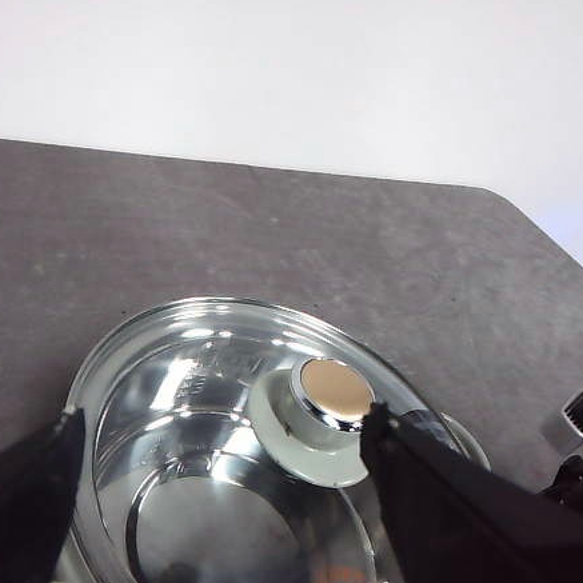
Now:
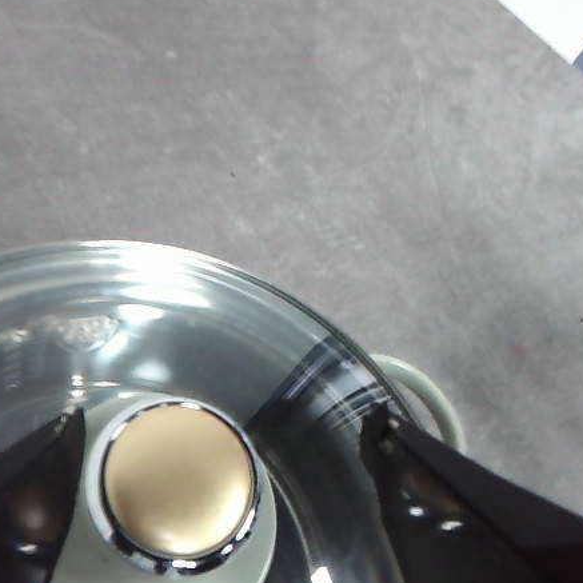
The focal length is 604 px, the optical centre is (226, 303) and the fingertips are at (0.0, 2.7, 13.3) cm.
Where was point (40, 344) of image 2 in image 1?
[215, 365]
